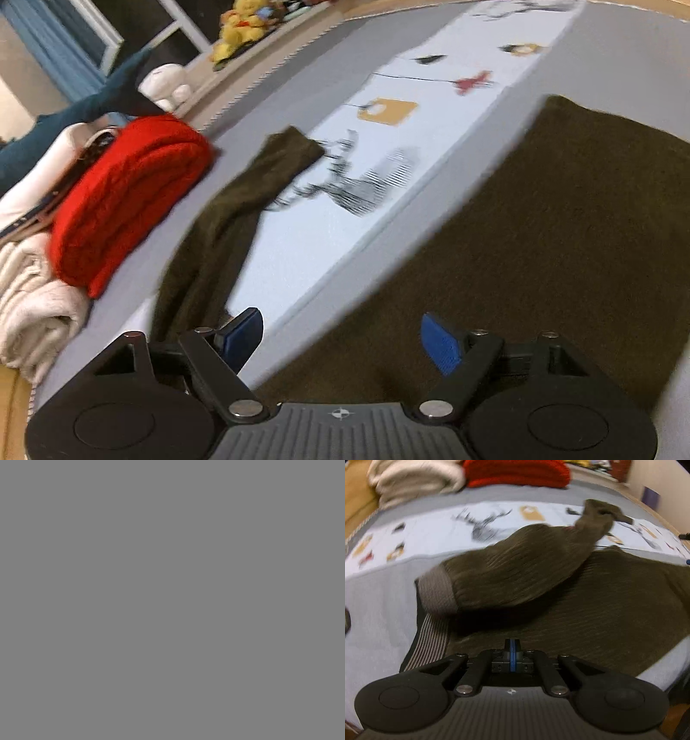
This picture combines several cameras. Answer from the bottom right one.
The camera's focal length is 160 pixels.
[request] Which is at a greater distance from the camera, the spot at (394, 596) or the bedspread at (431, 531)? Format: JSON
[reply] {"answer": "bedspread at (431, 531)"}
[request] Is the spot at (497, 670) at a shallower depth than the spot at (440, 608)? Format: JSON
[reply] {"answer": true}
[request] Check whether the distance from the camera to the spot at (409, 600) is below 10cm. Format: JSON
[reply] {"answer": false}
[request] dist the bedspread at (431, 531) to the spot at (497, 670) (centimeters)? Format: JSON
[reply] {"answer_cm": 41.3}
